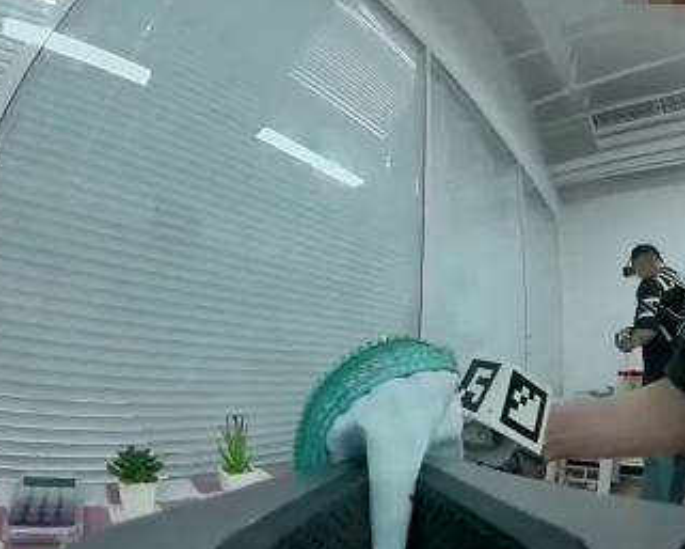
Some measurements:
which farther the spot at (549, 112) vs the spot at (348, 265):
the spot at (549, 112)
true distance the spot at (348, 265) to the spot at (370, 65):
0.71 m
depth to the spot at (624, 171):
2.13 m
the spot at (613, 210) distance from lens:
2.36 m
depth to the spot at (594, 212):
2.48 m
